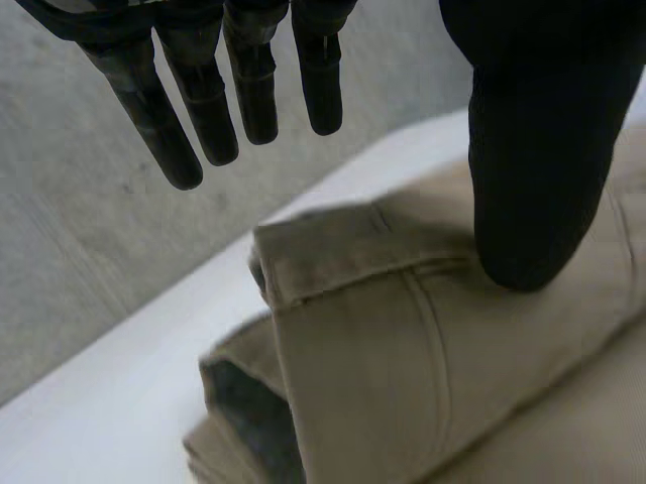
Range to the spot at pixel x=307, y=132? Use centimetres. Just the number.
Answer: 74.9
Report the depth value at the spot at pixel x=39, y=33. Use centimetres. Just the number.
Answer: 49.2
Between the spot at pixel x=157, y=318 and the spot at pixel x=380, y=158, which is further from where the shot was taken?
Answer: spot at pixel x=380, y=158
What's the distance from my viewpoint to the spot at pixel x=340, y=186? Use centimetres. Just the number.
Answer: 66.2
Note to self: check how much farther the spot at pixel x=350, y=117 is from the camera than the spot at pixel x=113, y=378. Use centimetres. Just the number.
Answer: 42.5
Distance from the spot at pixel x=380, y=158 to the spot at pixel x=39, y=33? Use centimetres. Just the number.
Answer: 51.9
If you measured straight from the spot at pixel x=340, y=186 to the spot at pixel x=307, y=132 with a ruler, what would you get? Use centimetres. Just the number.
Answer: 15.5
